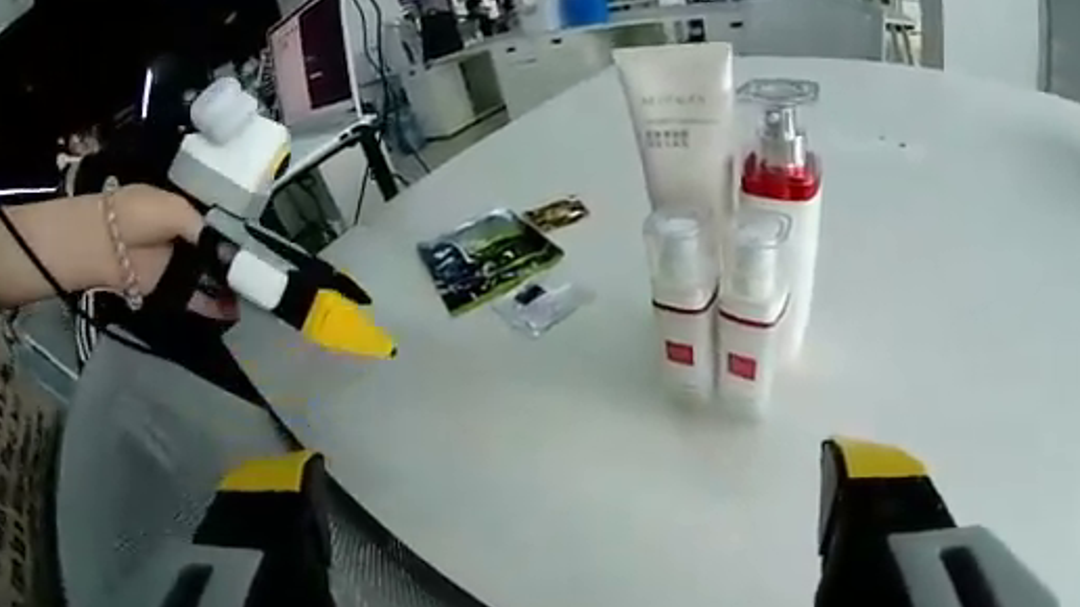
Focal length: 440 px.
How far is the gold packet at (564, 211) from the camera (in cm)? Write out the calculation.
Real span: about 6.1 cm
Endpoints: (531, 223), (585, 205)
Span in the image = sqrt((585 - 531)^2 + (223 - 205)^2) = 57 px
Distance = focal length * real span / span in the image = 440 * 6.1 / 57 = 47.1 cm
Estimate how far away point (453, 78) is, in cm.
332.6
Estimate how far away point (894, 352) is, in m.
0.222
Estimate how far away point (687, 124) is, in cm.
20.4
